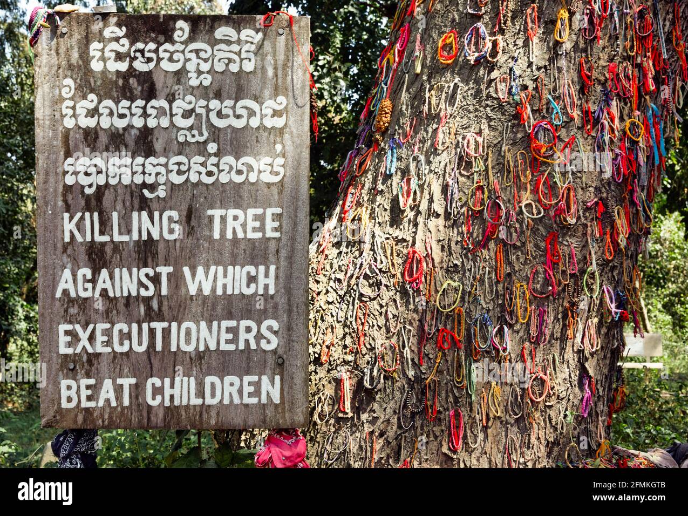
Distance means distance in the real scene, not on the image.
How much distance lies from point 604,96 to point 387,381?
1.40m

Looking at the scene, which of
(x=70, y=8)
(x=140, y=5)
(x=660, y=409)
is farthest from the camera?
(x=140, y=5)

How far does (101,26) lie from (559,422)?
2286 mm

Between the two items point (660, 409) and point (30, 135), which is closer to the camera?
point (660, 409)

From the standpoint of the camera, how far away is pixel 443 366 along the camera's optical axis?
226 centimetres

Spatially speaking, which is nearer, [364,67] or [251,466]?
[251,466]

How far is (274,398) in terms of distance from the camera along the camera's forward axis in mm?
2202

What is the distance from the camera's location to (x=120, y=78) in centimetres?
217

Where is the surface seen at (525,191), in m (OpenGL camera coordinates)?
(0.70, 0.25, -2.27)

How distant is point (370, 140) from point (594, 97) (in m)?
0.92

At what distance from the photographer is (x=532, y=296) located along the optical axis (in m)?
2.25

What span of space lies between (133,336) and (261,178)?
0.76 m

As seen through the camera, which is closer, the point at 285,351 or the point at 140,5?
the point at 285,351

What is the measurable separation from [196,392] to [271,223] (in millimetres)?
690

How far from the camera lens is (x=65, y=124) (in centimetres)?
218

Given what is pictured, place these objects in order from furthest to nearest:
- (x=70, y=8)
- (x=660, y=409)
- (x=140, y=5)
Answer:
(x=140, y=5) → (x=660, y=409) → (x=70, y=8)

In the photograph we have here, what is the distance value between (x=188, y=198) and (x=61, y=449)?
110 centimetres

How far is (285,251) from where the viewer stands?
2.18 m

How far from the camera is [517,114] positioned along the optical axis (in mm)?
2294

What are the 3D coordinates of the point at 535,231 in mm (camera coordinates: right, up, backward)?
(733, 100, -2261)

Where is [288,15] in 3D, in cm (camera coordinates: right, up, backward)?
(-20, 90, -218)

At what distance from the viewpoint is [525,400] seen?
7.33ft
